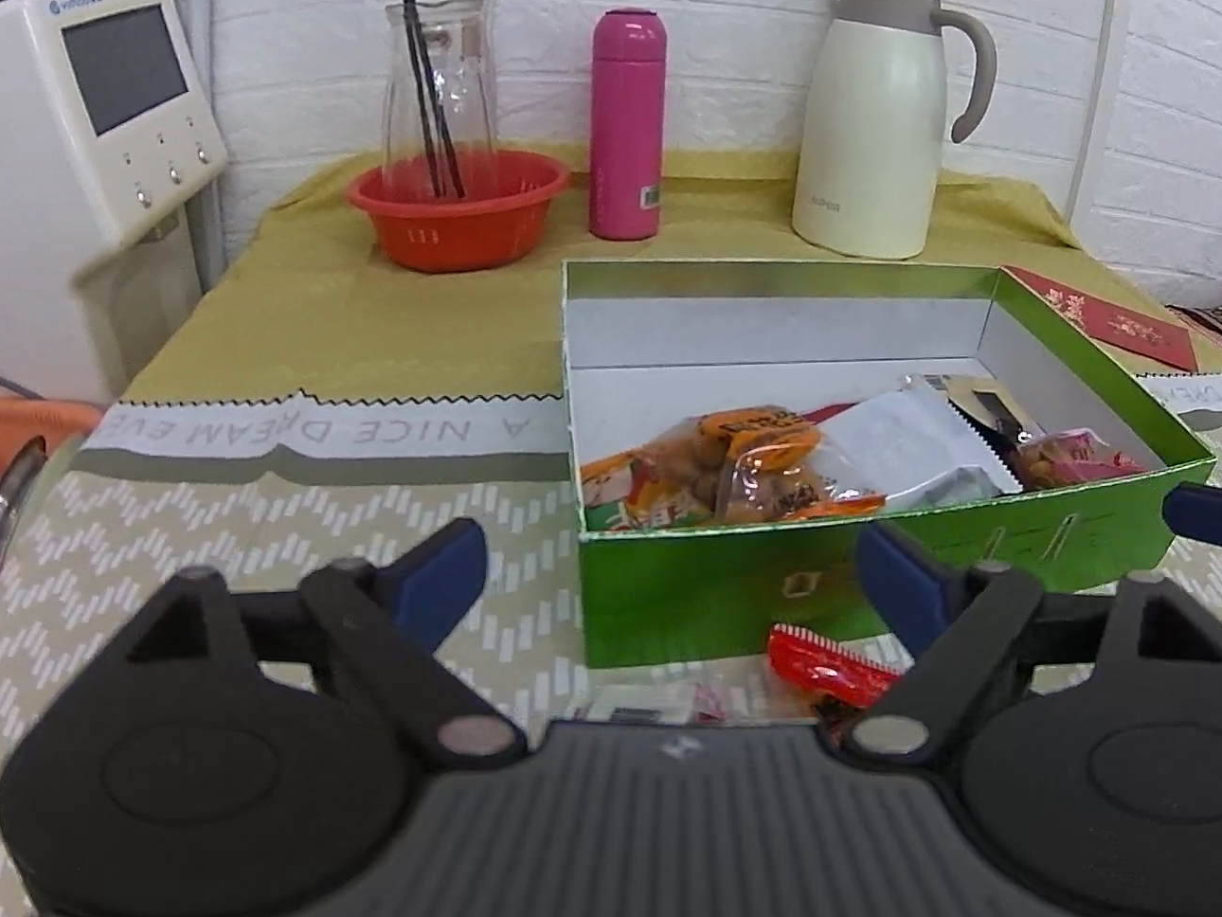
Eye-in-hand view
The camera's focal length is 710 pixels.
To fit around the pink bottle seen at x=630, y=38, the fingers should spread 6 cm.
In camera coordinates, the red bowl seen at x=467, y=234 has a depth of 50 cm.
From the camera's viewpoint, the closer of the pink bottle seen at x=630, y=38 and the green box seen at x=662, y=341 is the green box.
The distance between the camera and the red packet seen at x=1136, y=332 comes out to 52 cm.
